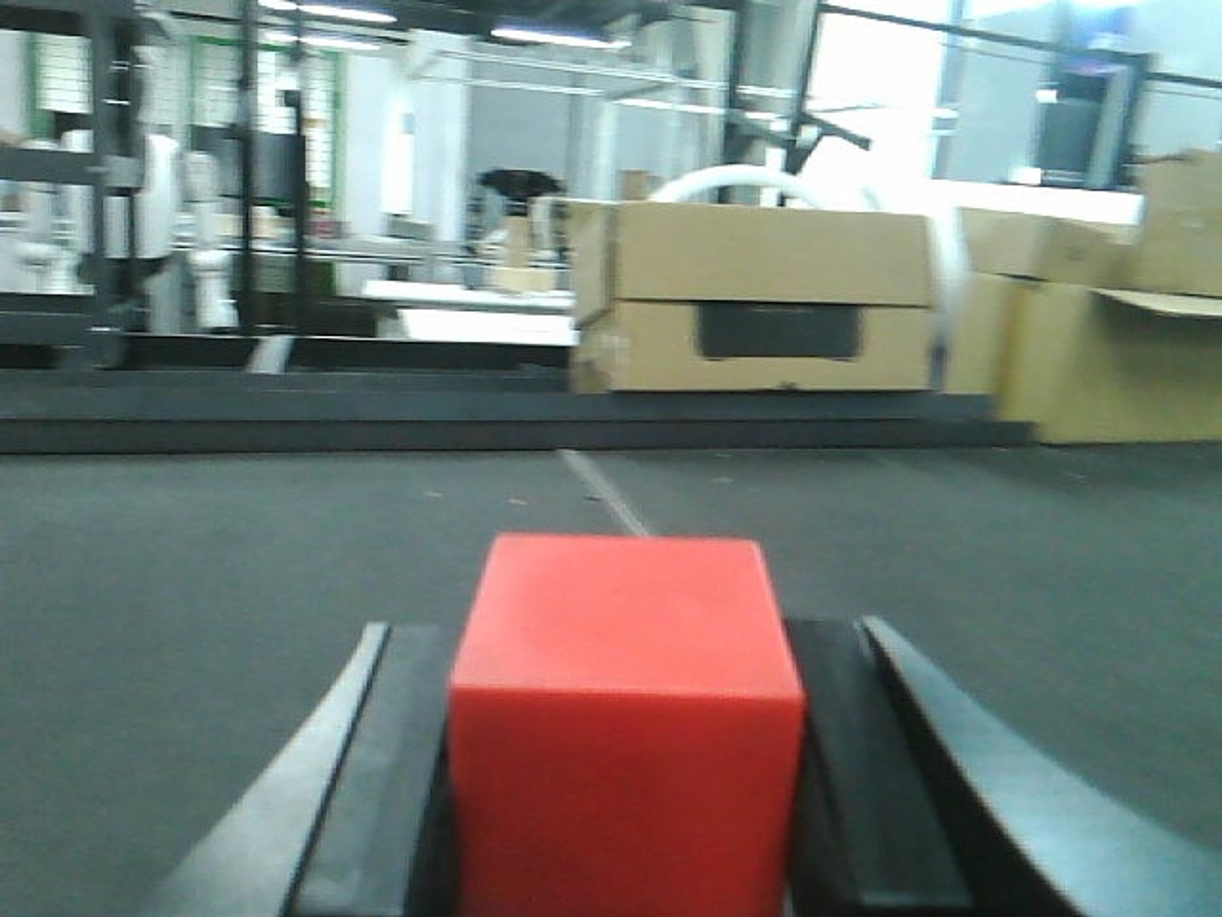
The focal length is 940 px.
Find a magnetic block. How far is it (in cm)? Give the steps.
Position in the image: (631, 705)
Opposite edges: (449, 725), (800, 725)
Apparent size = 800 - 449 = 351 px
Physical size ≈ 3.3 cm
Distance = focal length * physical size / apparent size = 940 * 3.3 / 351 = 8.8 cm
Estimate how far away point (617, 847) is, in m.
0.092
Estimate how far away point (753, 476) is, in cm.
114.8
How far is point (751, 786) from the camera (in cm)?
9.0
